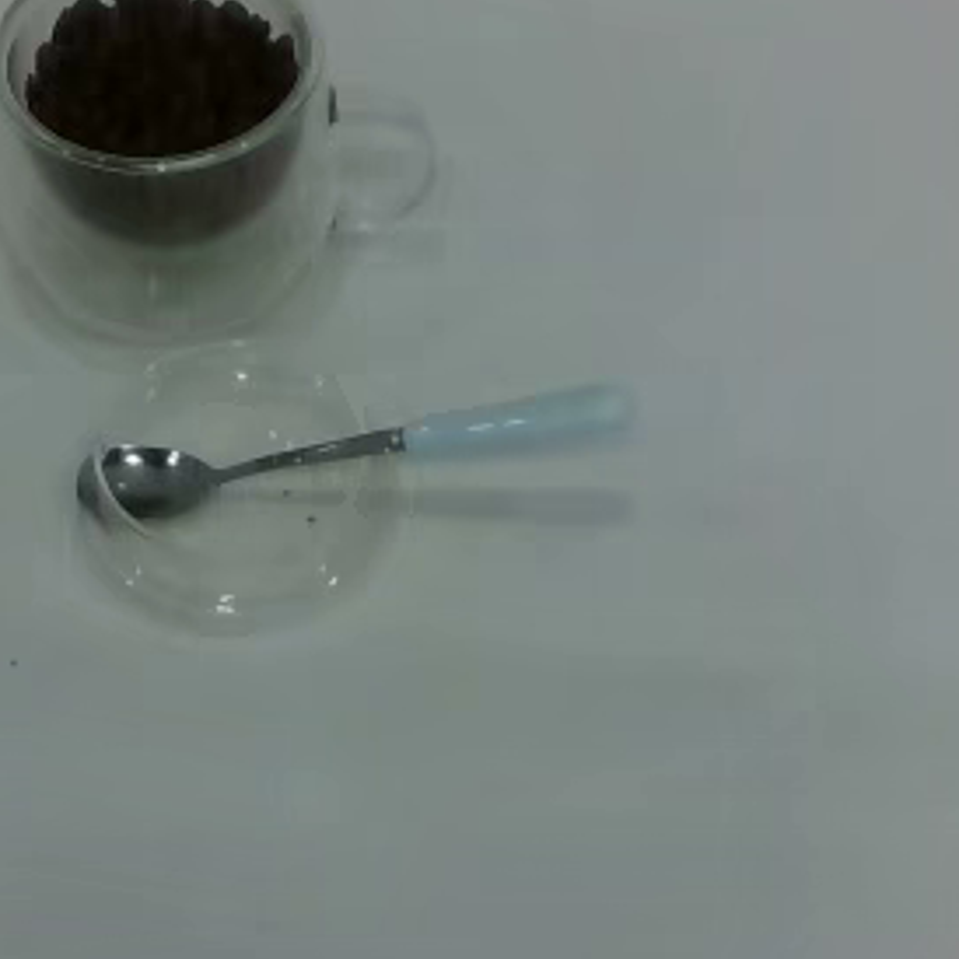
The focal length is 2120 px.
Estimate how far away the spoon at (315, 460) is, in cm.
57.5
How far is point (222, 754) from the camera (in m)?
0.53
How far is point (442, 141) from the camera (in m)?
0.64
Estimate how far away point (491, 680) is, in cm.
54.2
